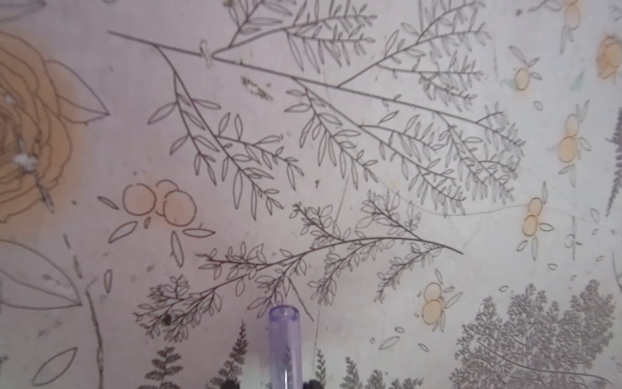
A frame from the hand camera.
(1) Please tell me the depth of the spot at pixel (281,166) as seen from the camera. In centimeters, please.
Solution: 9.8 cm
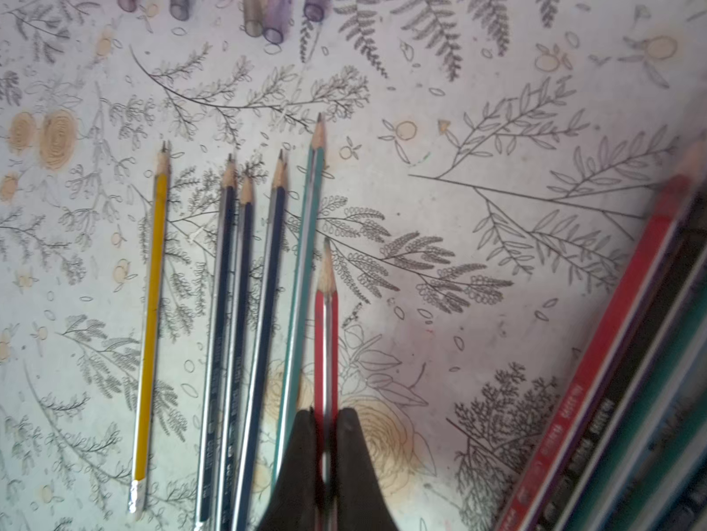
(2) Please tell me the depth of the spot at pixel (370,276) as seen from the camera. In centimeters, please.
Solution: 13.1 cm
